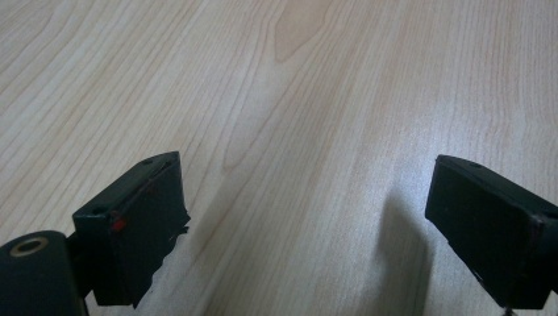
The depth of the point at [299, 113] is 12.6 centimeters.
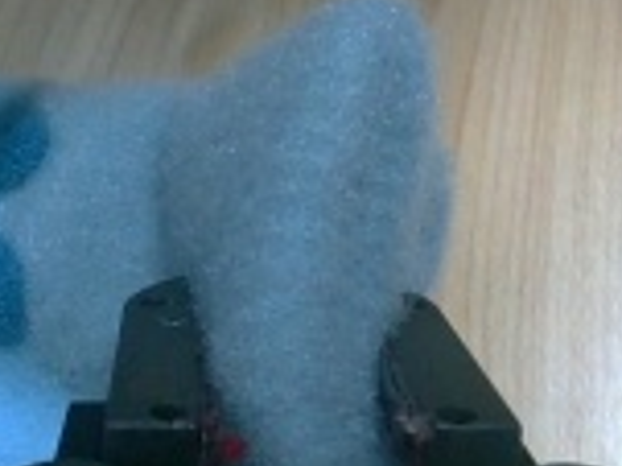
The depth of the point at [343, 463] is 8.1 centimeters.
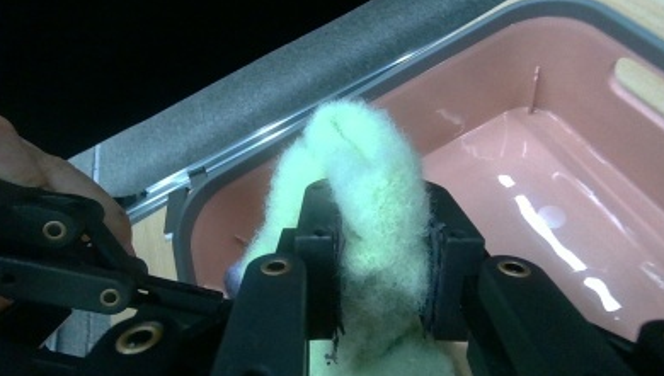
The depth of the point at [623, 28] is 18.2 centimeters.
